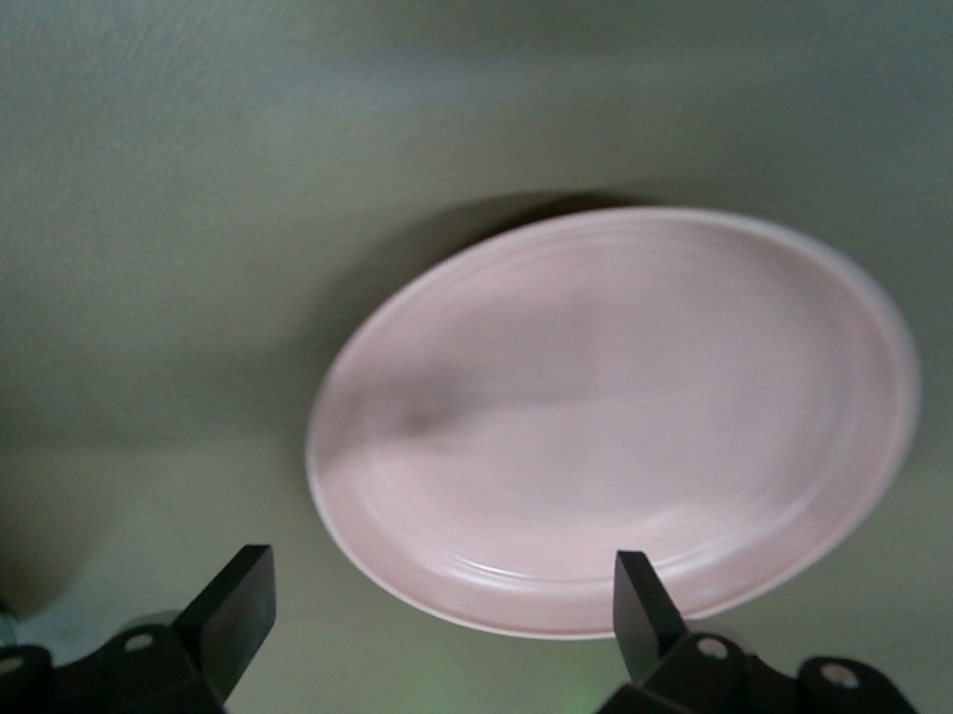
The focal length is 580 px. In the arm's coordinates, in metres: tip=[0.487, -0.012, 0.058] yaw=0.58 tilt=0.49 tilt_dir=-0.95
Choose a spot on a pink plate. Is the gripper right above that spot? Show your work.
Pink plate: at (679, 386)
Going straight down, the gripper lands at: (448, 439)
Error right in the picture: about 0.084 m
Error up in the picture: about 0.022 m
Picture right, in the arm's axes = (cos(yaw), sin(yaw)) = (cos(0.58), sin(0.58)) = (0.836, 0.548)
Picture up, in the arm's axes = (-sin(yaw), cos(yaw)) = (-0.548, 0.836)
Move = error right * picture right + error up * picture up = 0.084 * (0.836, 0.548) + 0.022 * (-0.548, 0.836) = (0.058, 0.064) m
New position = tip + move = (0.487, -0.012) + (0.058, 0.064) = (0.545, 0.052) m
Length of the move = sqrt(0.058^2 + 0.064^2) = 0.086 m
Lined up (within 0.02 m)? 0.086 >= 0.02, so no
